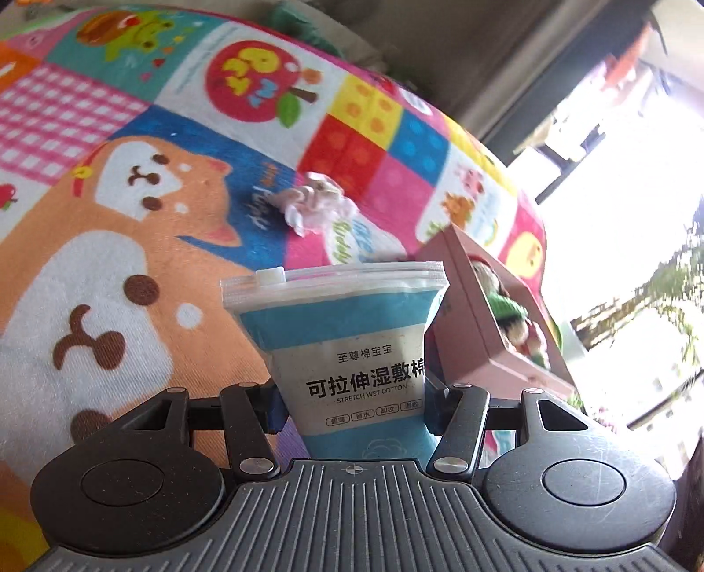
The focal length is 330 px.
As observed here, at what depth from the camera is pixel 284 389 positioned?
102mm

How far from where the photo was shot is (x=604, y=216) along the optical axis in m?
1.962

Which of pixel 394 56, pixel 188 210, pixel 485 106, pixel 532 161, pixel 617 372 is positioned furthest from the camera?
pixel 532 161

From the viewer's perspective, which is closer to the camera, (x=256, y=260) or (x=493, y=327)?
(x=256, y=260)

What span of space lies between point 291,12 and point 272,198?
809 millimetres

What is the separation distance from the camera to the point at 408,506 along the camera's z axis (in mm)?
50

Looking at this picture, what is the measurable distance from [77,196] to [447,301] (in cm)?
34.4

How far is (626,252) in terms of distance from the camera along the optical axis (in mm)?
1746

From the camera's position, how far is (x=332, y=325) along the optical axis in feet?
0.315

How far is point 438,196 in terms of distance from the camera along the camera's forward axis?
0.480 meters

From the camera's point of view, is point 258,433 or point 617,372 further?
point 617,372

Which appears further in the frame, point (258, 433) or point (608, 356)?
point (608, 356)

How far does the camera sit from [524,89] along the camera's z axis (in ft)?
2.299

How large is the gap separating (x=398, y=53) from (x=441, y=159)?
87.5 centimetres

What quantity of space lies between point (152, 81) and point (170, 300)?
0.977ft

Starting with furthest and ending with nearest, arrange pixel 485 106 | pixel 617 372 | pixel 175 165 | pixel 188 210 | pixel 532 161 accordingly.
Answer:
1. pixel 532 161
2. pixel 617 372
3. pixel 485 106
4. pixel 175 165
5. pixel 188 210

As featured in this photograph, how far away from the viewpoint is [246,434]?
0.071 m

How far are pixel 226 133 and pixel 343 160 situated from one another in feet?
0.504

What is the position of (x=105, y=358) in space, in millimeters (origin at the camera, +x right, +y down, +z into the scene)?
(-120, 33, 125)

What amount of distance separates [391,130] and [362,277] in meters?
0.401

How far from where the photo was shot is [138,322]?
0.489 feet

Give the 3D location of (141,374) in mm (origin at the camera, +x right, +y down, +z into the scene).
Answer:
(-104, 41, 134)

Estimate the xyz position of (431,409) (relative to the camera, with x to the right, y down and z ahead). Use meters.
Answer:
(0.027, 0.040, 0.104)
